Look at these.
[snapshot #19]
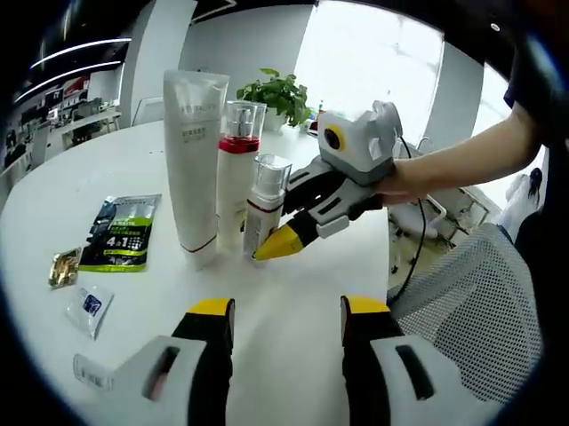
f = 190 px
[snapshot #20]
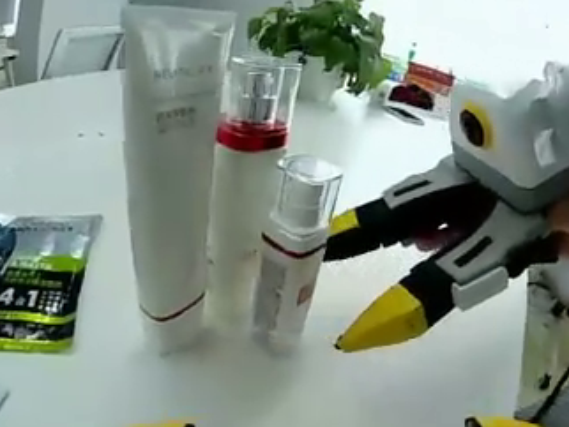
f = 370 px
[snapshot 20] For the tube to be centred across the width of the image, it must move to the right.
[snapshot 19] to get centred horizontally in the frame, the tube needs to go right.
